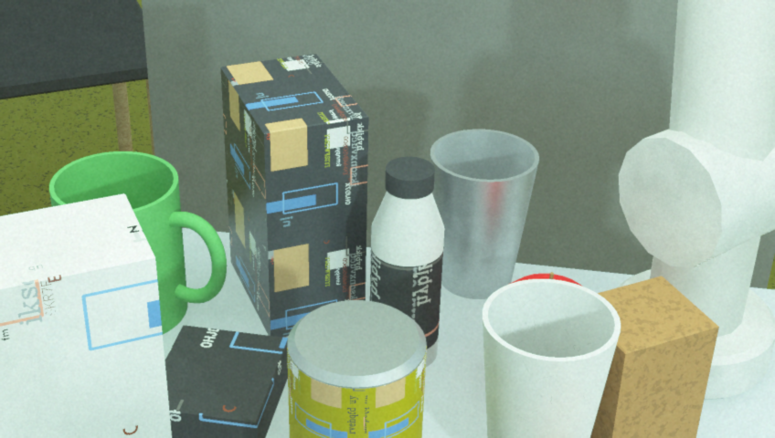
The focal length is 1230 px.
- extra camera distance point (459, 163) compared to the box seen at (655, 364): 0.18 m
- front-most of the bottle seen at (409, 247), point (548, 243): the bottle seen at (409, 247)
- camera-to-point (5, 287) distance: 0.53 m
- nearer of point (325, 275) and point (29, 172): point (325, 275)
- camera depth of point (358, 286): 0.83 m
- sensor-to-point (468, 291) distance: 0.87 m
